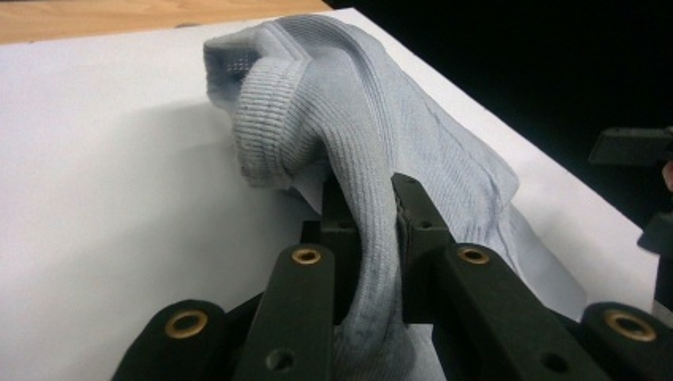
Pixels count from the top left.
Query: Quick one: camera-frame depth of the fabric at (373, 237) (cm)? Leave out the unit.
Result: 8.3
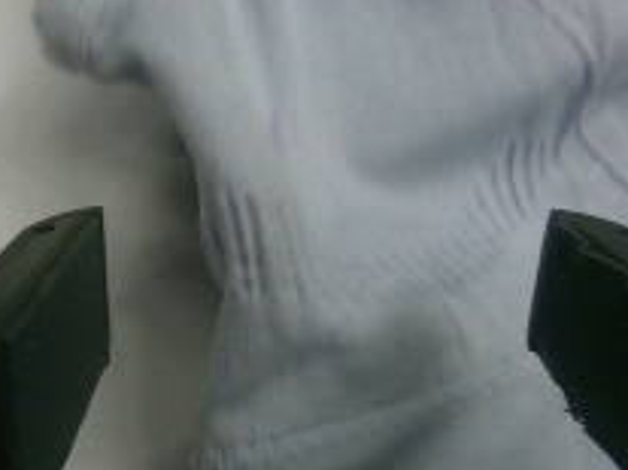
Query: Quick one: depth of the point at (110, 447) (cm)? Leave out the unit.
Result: 12.9
